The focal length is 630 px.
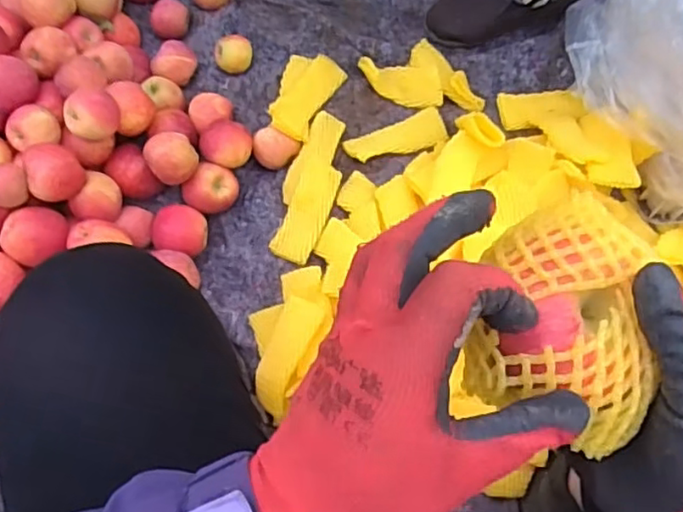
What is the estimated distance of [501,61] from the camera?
42.14 inches

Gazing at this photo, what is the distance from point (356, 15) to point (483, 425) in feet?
3.284

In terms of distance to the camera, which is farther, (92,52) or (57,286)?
(92,52)

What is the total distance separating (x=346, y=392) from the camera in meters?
0.254

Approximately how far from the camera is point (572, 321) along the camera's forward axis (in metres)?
0.279

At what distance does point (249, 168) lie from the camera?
1.032 meters

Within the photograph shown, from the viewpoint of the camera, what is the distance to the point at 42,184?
86.0 centimetres

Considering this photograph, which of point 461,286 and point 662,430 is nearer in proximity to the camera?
point 461,286

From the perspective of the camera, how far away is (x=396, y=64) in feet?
3.541

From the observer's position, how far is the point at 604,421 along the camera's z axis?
282 mm

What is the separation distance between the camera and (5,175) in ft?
2.785

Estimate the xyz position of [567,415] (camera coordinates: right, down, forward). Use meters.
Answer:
(0.095, 0.067, 0.266)

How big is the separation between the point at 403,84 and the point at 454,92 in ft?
0.273

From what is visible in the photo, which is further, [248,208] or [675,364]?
[248,208]

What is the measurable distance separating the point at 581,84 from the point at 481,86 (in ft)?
0.614

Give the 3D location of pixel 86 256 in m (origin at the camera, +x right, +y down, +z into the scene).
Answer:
(-0.179, 0.000, 0.444)

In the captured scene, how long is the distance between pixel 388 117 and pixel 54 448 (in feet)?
2.476

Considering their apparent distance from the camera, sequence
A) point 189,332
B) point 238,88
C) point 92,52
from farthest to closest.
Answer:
point 238,88
point 92,52
point 189,332

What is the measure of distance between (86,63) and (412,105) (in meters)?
0.500

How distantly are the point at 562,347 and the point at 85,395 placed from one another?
0.330 meters

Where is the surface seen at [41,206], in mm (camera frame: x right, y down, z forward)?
(-428, -71, 899)

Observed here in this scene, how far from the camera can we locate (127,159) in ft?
3.125

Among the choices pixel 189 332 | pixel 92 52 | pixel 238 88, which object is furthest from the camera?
pixel 238 88
